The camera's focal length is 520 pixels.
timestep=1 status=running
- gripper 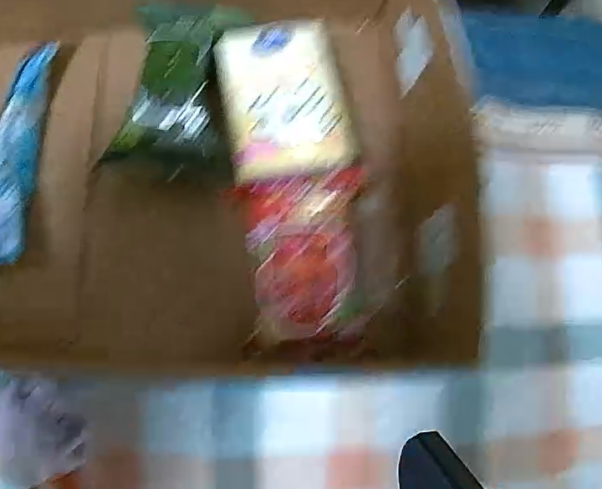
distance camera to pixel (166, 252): 12.1 inches
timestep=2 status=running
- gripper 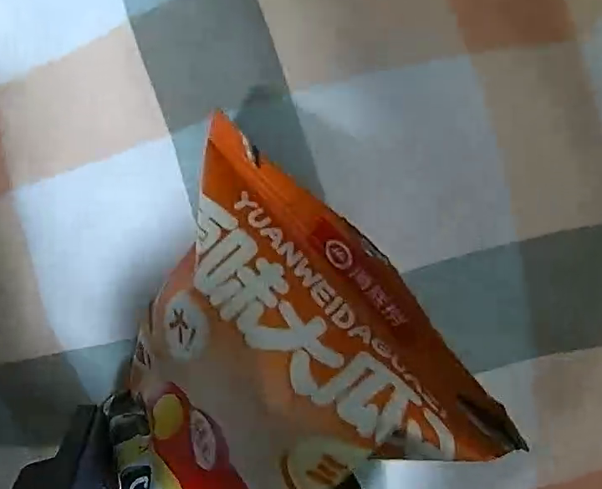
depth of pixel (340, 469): 3.0 inches
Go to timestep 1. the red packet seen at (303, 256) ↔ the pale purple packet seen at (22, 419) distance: 7.7 inches
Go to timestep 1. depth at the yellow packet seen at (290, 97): 11.3 inches
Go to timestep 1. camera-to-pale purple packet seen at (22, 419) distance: 10.5 inches
